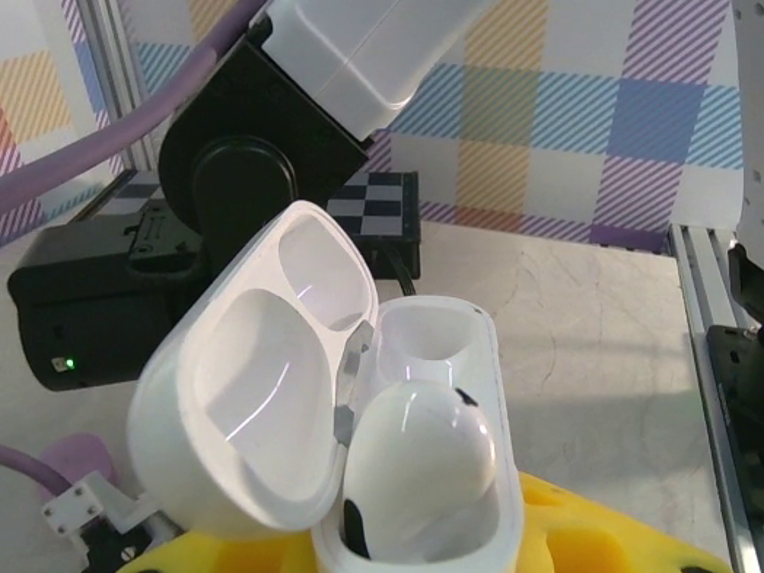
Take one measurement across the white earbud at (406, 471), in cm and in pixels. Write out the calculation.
Actual size ≈ 1.5 cm
Edge pixels: (346, 465), (493, 480)
Size in pixels = √((493 − 346)² + (480 − 465)²) = 148 px
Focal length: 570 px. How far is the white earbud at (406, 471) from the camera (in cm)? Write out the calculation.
Distance = focal length × actual size / size in pixels = 570 × 1.5 / 148 = 5.8 cm
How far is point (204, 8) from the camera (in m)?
0.70
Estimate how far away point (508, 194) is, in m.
0.72
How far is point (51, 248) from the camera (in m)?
0.22
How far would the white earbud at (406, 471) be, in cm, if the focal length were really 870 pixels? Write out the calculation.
Distance = focal length × actual size / size in pixels = 870 × 1.5 / 148 = 8.8 cm
